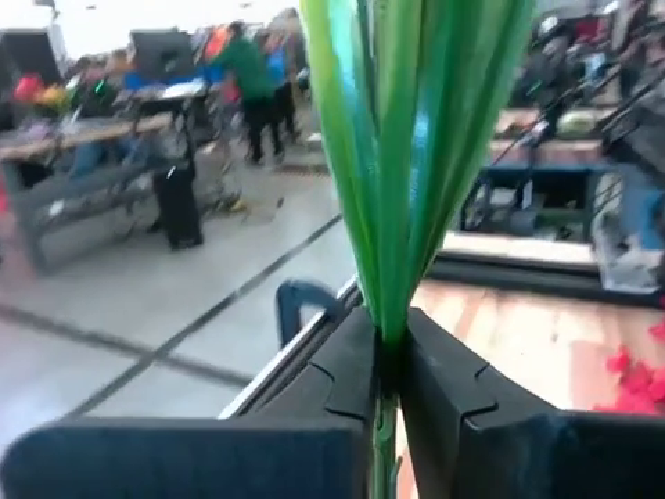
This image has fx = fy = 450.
The spot at pixel (x=18, y=169) is how far from the camera? Answer: Roughly 3.03 m.
For this photo, is the spot at pixel (x=333, y=269) or the spot at pixel (x=613, y=248) closer to the camera? Answer: The spot at pixel (x=613, y=248).
Distance of the spot at pixel (x=97, y=329) from the lens? Answer: Roughly 2.36 m.
For this photo, is the spot at pixel (x=89, y=168) or the spot at pixel (x=71, y=323) closer to the camera? Answer: The spot at pixel (x=71, y=323).
Compute the depth of the spot at pixel (x=146, y=54) in camera coordinates. Answer: Roughly 3.87 m.
Compute the norm of the vector from the spot at pixel (x=146, y=54) to the spot at pixel (x=613, y=248). Answer: Roughly 4.16 m.
